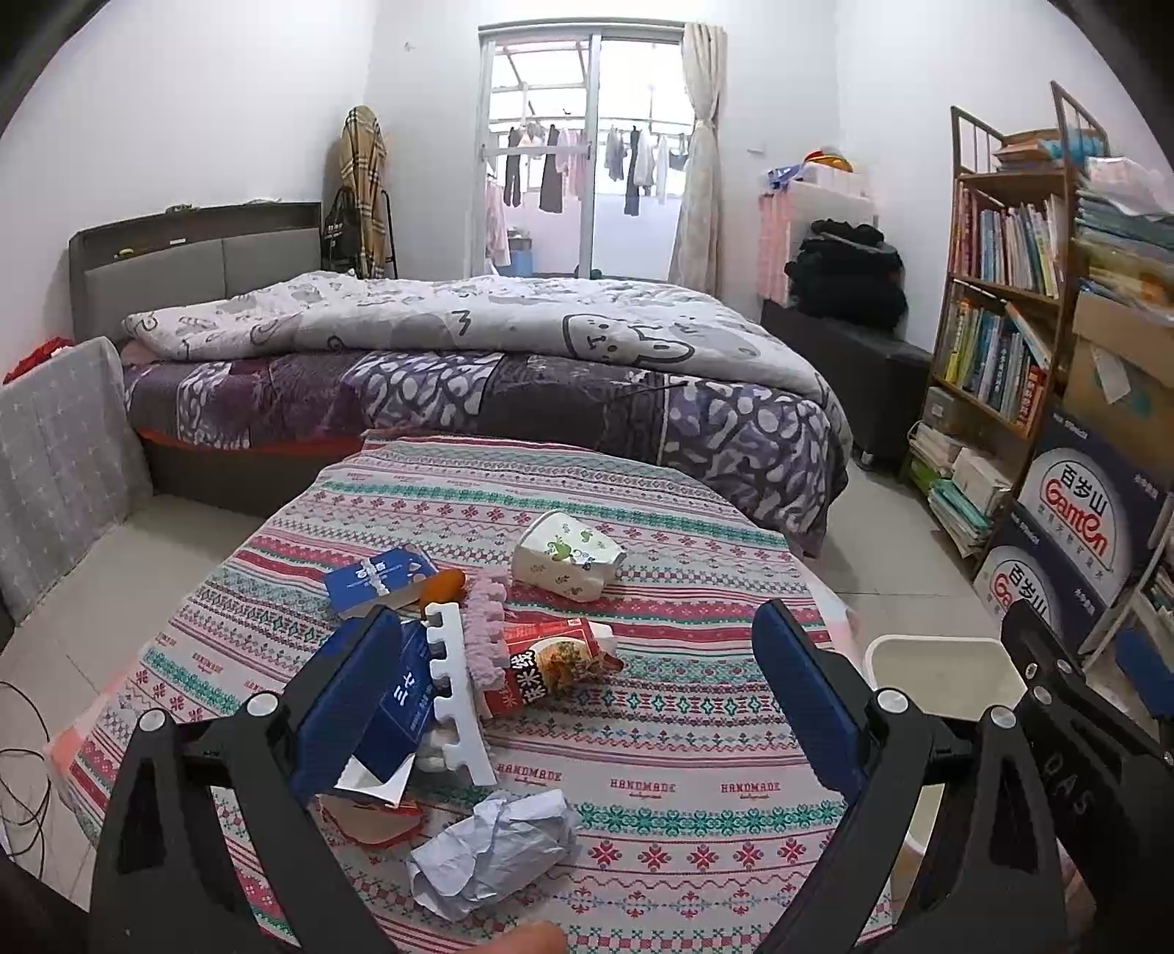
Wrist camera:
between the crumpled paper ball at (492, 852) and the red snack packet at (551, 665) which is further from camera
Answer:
the red snack packet
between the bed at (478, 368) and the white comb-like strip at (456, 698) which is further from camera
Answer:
the bed
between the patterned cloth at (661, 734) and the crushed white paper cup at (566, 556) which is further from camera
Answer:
the crushed white paper cup
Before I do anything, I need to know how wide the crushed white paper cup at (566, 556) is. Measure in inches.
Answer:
3.4 inches
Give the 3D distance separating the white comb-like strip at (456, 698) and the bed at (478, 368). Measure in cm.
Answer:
55.1 centimetres
